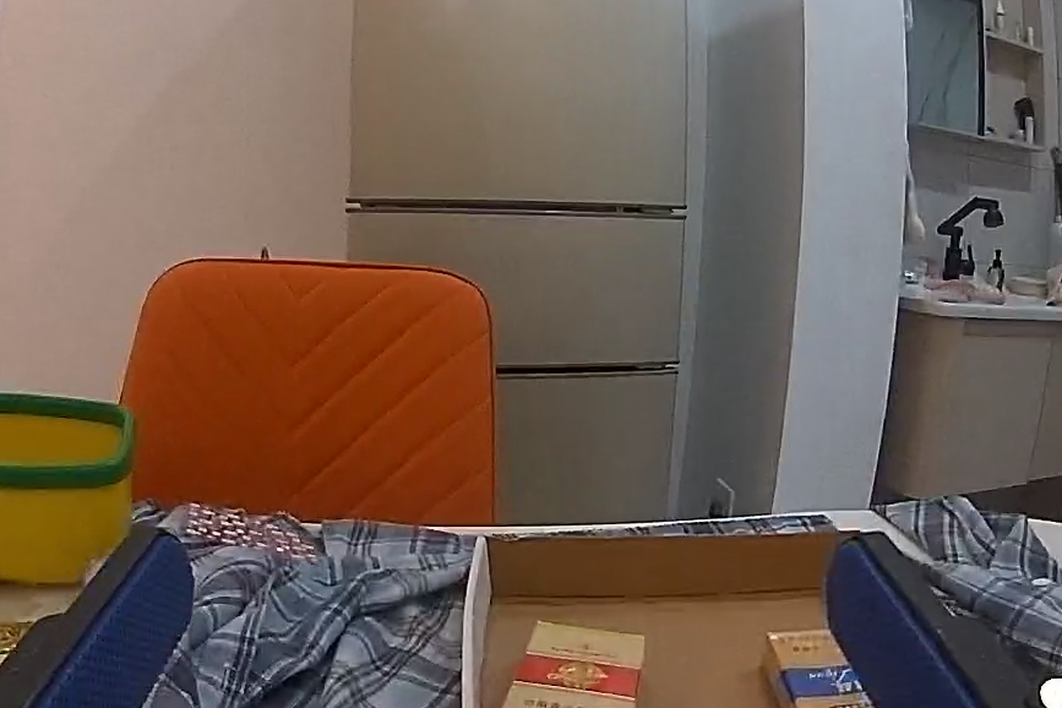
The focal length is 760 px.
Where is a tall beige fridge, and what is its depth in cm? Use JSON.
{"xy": [517, 53], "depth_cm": 107.4}
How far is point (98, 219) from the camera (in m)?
1.494
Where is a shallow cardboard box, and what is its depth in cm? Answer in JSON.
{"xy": [701, 600], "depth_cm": 41.4}
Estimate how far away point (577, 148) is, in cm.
110.6
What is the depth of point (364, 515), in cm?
61.4
